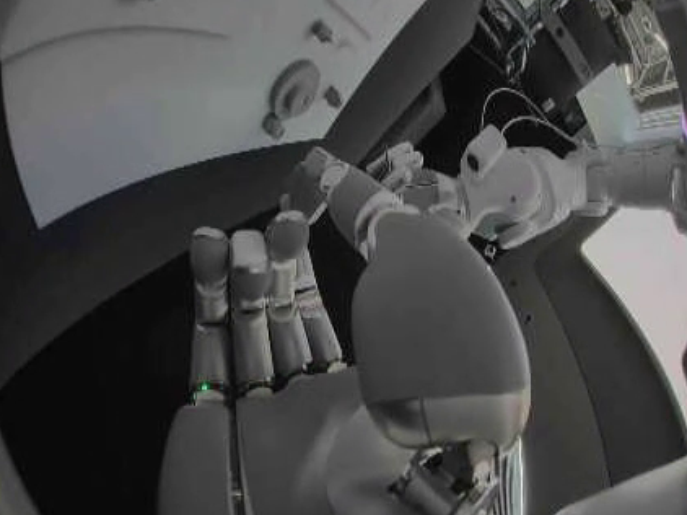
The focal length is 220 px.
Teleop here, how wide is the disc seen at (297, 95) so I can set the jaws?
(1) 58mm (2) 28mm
(1)
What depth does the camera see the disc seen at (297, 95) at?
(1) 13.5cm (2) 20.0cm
(2)
